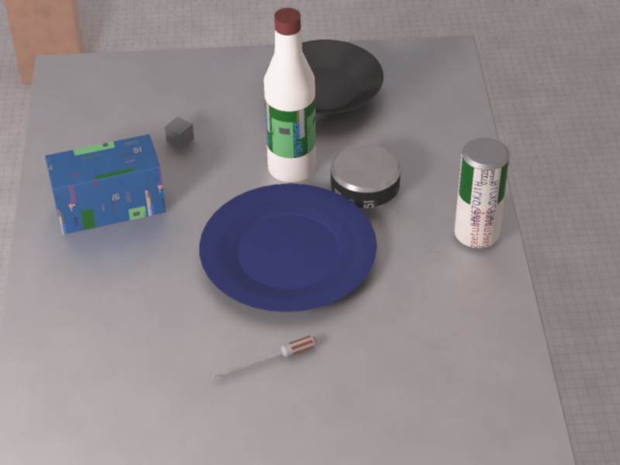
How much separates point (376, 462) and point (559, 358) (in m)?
1.15

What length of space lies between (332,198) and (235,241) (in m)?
0.13

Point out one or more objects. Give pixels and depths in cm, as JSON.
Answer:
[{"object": "can", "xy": [366, 175], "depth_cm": 160.7}, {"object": "box", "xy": [106, 184], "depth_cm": 155.6}]

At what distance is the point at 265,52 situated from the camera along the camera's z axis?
1.83m

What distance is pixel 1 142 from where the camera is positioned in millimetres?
2876

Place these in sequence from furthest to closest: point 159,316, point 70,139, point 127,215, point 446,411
point 70,139
point 127,215
point 159,316
point 446,411

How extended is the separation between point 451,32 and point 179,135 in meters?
1.57

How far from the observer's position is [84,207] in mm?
1571

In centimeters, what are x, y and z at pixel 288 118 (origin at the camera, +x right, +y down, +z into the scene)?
(-2.5, -13.4, 157.8)

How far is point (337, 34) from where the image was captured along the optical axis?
10.264ft

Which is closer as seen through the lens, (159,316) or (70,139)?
(159,316)

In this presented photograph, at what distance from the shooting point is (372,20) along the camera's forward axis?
10.382 ft

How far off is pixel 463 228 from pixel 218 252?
286 millimetres

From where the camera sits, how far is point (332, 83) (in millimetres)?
1778

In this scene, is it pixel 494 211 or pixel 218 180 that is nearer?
pixel 494 211

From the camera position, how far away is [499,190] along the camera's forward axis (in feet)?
4.93

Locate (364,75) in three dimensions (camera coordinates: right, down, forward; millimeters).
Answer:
(73, -209, 1778)

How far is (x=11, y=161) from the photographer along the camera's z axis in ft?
9.30
